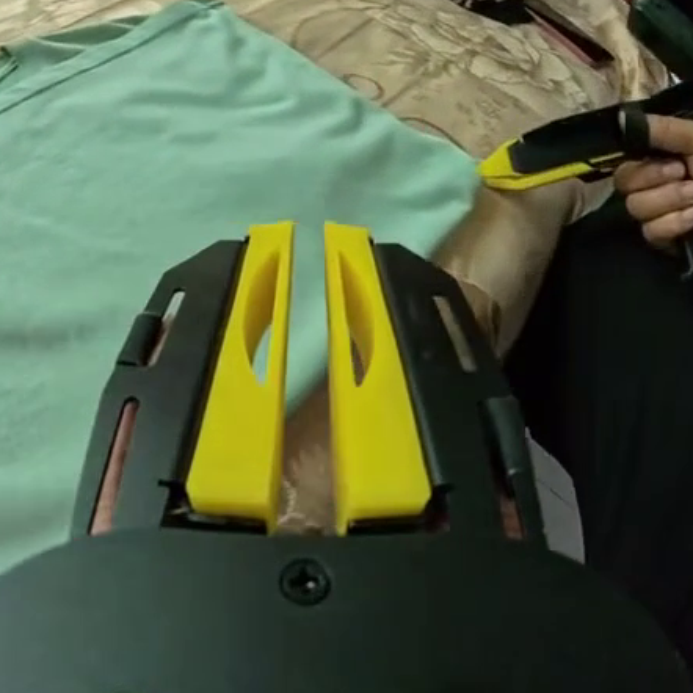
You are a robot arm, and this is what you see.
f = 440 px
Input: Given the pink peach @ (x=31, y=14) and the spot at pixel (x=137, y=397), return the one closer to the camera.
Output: This image doesn't seem to have a pink peach in it.
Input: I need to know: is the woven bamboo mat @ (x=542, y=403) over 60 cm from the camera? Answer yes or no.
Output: This image doesn't seem to have a woven bamboo mat in it.
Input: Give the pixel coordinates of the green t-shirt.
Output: (x=65, y=303)
